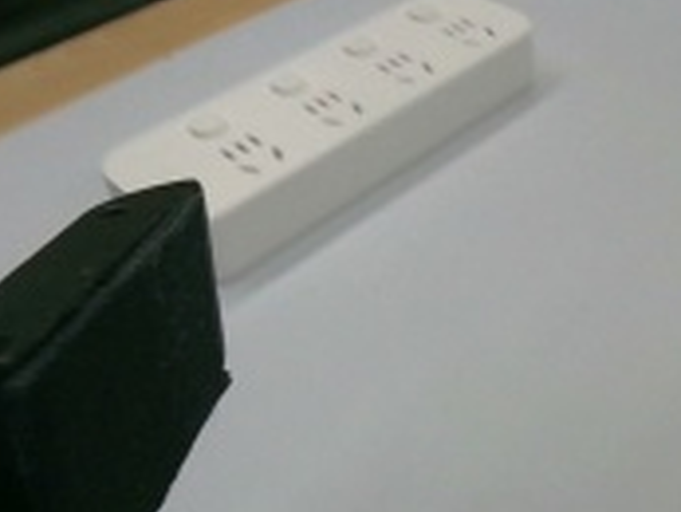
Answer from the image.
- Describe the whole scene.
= A white power strip with a row of sockets and buttons lies on a pale, plain surface. A dark gripper finger reaches in from the lower left, and a tan strip and a dark area show in the upper left corner. The image is rather blurry.
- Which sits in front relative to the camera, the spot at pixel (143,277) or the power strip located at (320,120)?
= spot at pixel (143,277)
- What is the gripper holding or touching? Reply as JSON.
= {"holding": null, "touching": null}
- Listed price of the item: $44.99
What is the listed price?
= $44.99
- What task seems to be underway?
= Possibly reaching toward a power strip
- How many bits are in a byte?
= Eight bits
